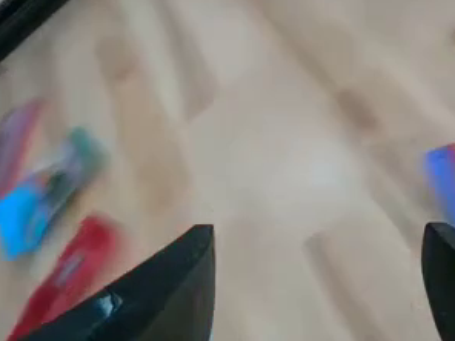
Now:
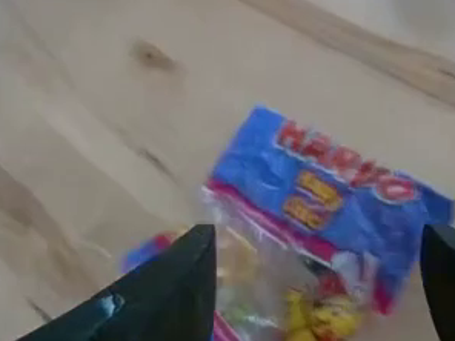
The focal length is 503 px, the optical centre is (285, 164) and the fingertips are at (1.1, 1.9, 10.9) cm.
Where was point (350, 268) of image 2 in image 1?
out of view
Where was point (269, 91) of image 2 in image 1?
out of view
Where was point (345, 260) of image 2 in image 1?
out of view
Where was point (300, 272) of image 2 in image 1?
out of view
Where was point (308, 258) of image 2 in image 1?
out of view
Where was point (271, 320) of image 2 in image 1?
out of view
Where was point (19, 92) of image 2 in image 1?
[368, 49]
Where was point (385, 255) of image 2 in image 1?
out of view
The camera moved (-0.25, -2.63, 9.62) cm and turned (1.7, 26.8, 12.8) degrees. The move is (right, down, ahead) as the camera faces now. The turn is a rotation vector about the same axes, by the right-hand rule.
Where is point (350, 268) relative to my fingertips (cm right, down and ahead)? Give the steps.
In image 1: out of view, so can't triangulate
Estimated depth ≈ 12.4 cm
Right of the camera = (x − centre x) × depth / focal length = (350 − 285) × 12.4 / 503 = 1.6 cm
Down from the camera = (y − centre y) × depth / focal length = (268 − 164) × 12.4 / 503 = 2.6 cm
From the fingertips = (right, down, depth) − fingertips = (1.6, 2.6, 12.4) − (1.1, 1.9, 10.9) = (0.5, 0.7, 1.5) cm
Between the fingers? maybe
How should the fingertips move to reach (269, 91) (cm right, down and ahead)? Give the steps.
In image 1: out of view, so can't triangulate
Estimated depth ≈ 16.3 cm
Right of the camera = (x − centre x) × depth / focal length = (269 − 285) × 16.3 / 503 = -0.5 cm
Down from the camera = (y − centre y) × depth / focal length = (91 − 164) × 16.3 / 503 = -2.4 cm
From the fingertips = (right, down, depth) − fingertips = (-0.5, -2.4, 16.3) − (1.1, 1.9, 10.9) = (-1.6, -4.3, 5.4) cm
Between the fingers? no
